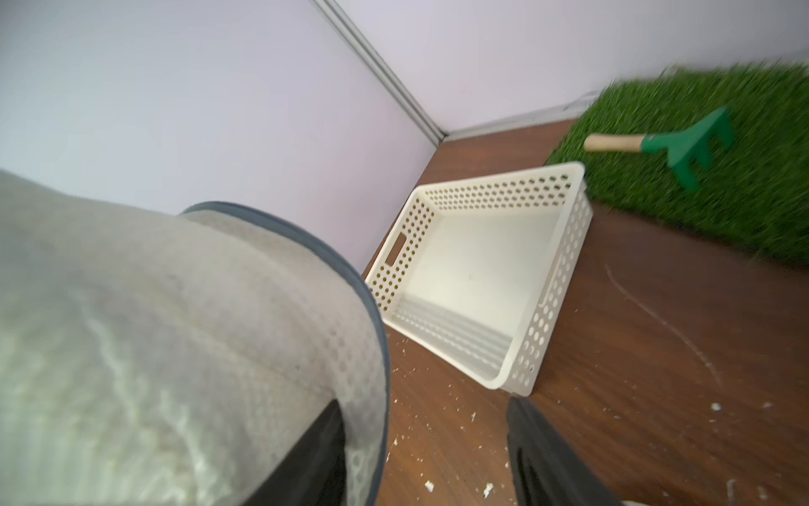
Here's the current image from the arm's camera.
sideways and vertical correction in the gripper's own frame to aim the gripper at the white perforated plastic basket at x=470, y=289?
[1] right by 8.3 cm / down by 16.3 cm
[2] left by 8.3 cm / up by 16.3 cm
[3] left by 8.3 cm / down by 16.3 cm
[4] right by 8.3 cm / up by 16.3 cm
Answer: 1
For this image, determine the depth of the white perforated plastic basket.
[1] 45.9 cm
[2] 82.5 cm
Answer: 1
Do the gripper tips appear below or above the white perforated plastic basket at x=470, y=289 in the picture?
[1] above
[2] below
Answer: 2
